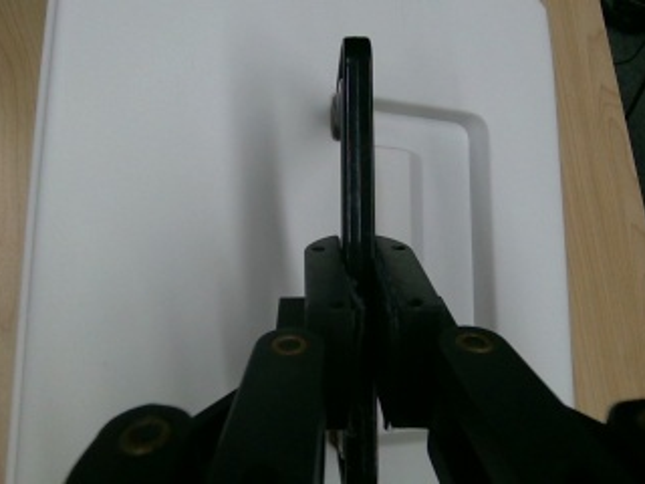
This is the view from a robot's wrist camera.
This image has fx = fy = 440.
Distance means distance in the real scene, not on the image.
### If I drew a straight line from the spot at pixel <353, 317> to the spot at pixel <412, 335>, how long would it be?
About 1.1 cm, straight-line.

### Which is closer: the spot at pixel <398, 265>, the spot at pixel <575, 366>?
The spot at pixel <398, 265>, it seems.

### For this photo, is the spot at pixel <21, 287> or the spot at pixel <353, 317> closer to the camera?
Should be the spot at pixel <353, 317>.

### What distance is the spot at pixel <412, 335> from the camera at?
The depth is 7.5 cm.

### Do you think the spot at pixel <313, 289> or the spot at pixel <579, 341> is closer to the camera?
The spot at pixel <313, 289> is closest.

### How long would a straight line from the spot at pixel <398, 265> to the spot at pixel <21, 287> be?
Around 23.5 cm, point to point.

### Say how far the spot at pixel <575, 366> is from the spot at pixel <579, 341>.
Estimated: 1.9 cm.

